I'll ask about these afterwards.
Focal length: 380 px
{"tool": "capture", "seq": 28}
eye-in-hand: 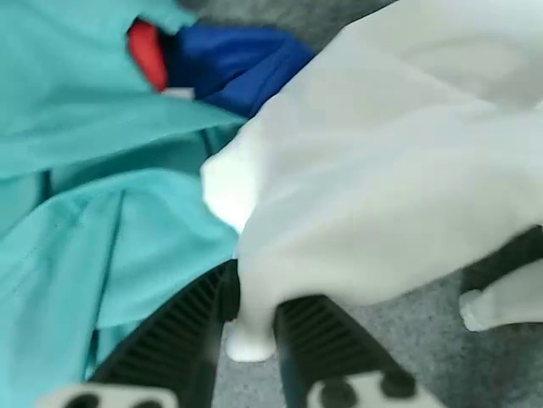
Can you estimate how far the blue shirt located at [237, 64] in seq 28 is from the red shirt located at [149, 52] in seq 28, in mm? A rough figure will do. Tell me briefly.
Just about 48 mm.
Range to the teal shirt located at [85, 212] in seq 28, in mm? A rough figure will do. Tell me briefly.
169 mm, roughly.
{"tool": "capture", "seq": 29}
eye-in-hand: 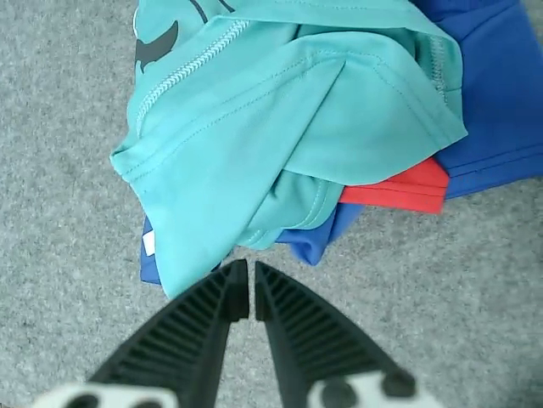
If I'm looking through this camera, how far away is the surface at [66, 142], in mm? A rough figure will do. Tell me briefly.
Depth: 336 mm.
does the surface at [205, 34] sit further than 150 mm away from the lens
yes
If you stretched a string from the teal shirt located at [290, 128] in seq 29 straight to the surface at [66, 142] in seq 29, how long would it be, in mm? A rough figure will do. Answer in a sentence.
It's about 230 mm.
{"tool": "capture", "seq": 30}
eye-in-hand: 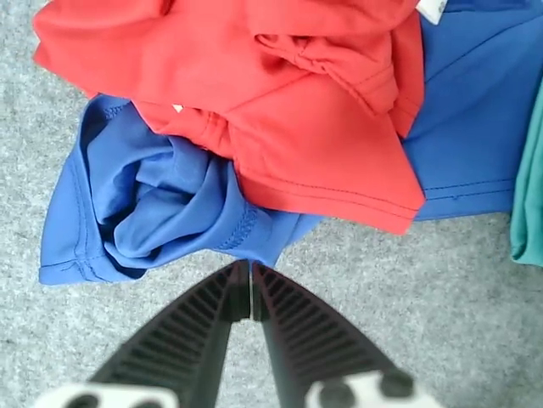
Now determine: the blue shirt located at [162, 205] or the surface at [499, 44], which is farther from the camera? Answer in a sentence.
The surface at [499, 44] is more distant.
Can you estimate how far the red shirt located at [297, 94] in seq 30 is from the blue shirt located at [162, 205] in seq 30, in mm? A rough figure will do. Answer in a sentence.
They're about 77 mm apart.
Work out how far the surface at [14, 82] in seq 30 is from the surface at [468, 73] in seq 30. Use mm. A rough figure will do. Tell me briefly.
Best guess: 260 mm.
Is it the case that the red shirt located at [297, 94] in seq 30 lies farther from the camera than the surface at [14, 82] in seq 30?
no
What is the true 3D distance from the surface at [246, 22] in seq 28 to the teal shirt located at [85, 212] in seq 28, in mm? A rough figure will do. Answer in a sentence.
I'd say 127 mm.
